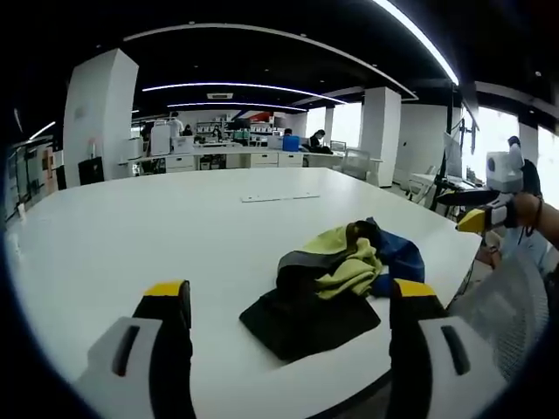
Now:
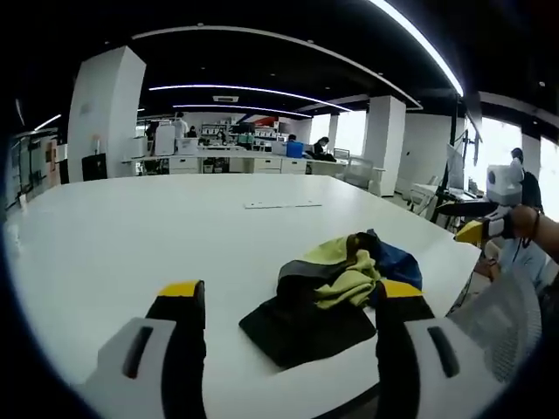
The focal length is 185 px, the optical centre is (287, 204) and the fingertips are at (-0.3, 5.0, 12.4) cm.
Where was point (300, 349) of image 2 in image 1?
[301, 341]
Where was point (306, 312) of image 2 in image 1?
[306, 302]
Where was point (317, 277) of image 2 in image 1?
[317, 266]
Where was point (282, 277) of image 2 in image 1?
[282, 268]
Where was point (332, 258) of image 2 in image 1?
[332, 248]
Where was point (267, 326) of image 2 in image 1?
[267, 319]
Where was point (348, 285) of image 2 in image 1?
[349, 274]
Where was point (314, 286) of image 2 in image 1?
[315, 276]
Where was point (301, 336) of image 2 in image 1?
[303, 328]
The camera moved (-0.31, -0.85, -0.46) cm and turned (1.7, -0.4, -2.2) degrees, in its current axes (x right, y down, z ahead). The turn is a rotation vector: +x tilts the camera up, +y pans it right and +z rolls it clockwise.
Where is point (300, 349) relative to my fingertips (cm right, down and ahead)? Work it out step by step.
Match in image 1: (301, 341)
Lens distortion: too large to triangulate
Depth by eye ≈ 16.7 cm
Right of the camera ≈ 1.5 cm
Down from the camera ≈ 17.0 cm
Offset = (right, down, depth) − fingertips = (1.5, 17.0, 16.7) − (-0.3, 5.0, 12.4) = (1.8, 12.0, 4.3) cm
Between the fingers? no
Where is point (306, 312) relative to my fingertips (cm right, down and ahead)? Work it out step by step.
Match in image 1: (306, 302)
Lens distortion: too large to triangulate
Depth by eye ≈ 20.9 cm
Right of the camera ≈ 2.4 cm
Down from the camera ≈ 13.9 cm
Offset = (right, down, depth) − fingertips = (2.4, 13.9, 20.9) − (-0.3, 5.0, 12.4) = (2.7, 8.9, 8.5) cm
Between the fingers? no
